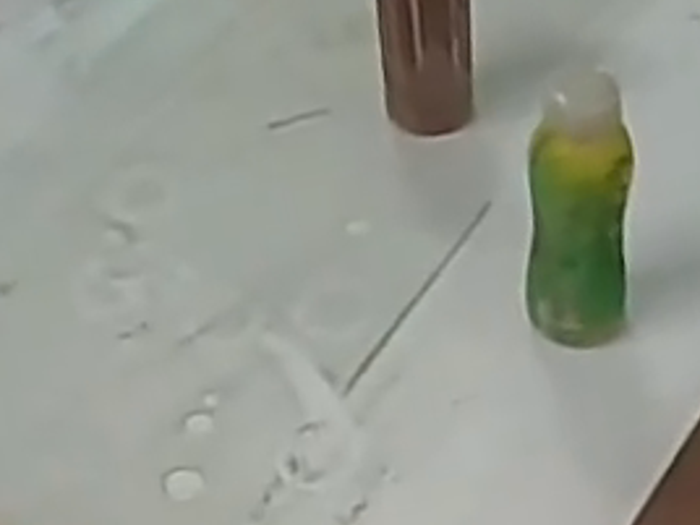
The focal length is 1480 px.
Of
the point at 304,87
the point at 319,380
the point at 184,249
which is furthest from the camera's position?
the point at 304,87

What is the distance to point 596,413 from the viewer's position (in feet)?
2.718

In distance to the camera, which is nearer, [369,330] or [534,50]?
[369,330]

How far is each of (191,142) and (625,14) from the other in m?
0.346

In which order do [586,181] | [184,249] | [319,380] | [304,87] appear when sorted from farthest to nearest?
1. [304,87]
2. [184,249]
3. [319,380]
4. [586,181]

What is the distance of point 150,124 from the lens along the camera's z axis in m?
1.072

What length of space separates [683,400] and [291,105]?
0.386m

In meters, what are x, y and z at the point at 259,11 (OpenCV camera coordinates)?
(-0.068, -0.191, 1.150)

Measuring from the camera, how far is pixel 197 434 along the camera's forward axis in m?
0.855

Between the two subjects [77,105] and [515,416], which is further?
[77,105]

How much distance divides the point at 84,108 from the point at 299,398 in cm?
33.4

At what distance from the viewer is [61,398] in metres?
0.882

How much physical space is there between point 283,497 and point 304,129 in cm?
31.9

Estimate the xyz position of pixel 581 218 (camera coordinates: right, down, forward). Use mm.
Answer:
(124, -24, 790)

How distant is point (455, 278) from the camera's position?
0.916 m

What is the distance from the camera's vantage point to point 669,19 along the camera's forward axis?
1.118 metres

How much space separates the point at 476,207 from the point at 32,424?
0.309m

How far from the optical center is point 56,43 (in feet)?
3.759

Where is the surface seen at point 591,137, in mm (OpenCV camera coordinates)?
(127, -66, 776)

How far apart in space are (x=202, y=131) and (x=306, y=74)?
90 millimetres

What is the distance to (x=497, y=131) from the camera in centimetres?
102.1

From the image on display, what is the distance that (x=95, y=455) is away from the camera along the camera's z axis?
852 millimetres

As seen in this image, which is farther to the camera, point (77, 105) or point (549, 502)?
point (77, 105)
